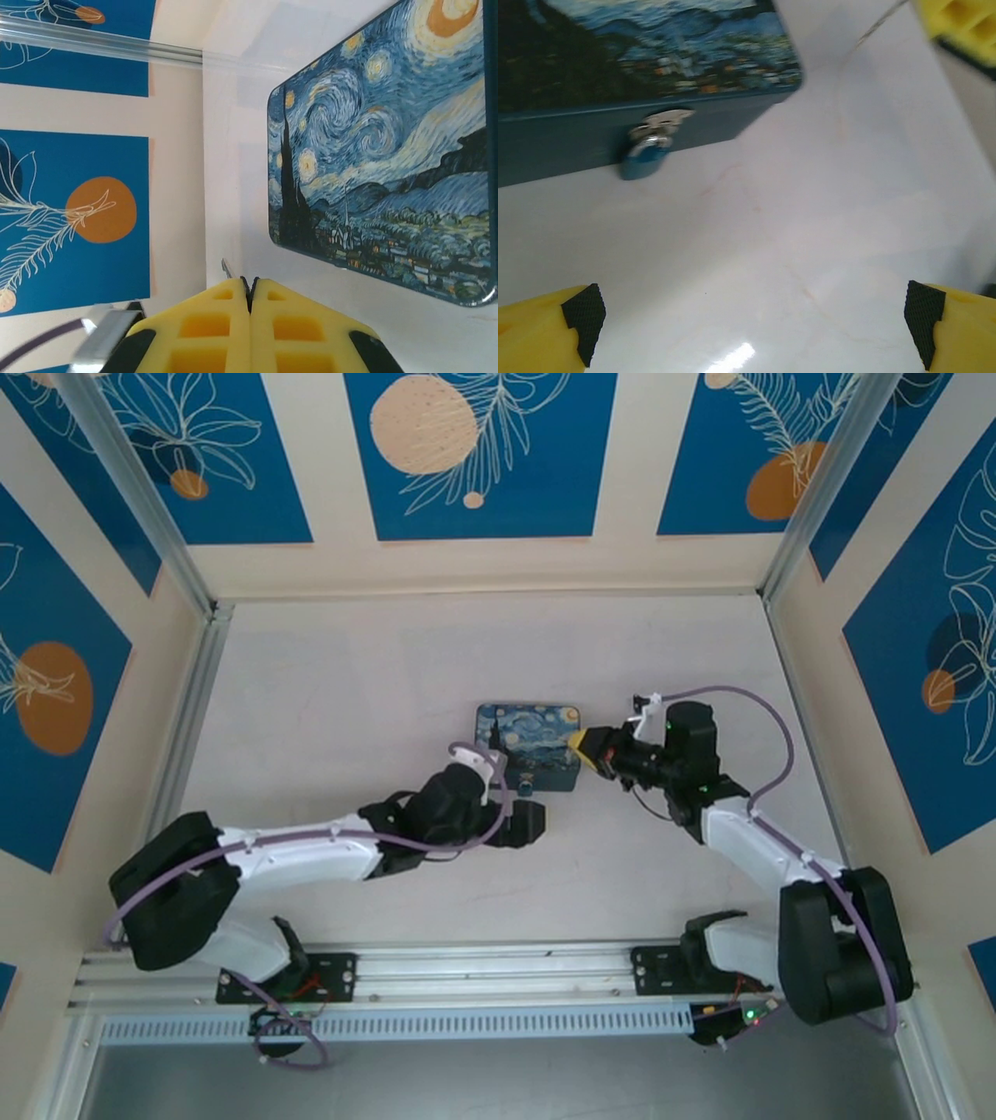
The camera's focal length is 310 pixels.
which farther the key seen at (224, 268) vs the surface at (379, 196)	The key seen at (224, 268)
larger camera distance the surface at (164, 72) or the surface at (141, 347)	The surface at (164, 72)
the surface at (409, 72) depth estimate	130 mm
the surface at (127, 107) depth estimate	785 mm
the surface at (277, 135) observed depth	245 mm
